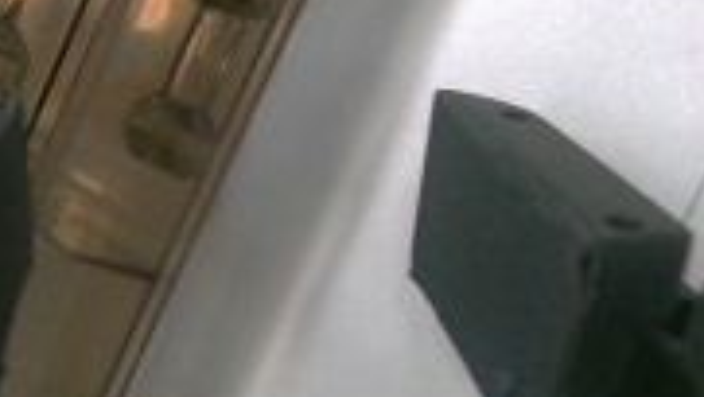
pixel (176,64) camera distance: 4.8 inches
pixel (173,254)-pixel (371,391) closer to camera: Pixel (371,391)
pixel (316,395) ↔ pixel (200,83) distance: 1.9 inches
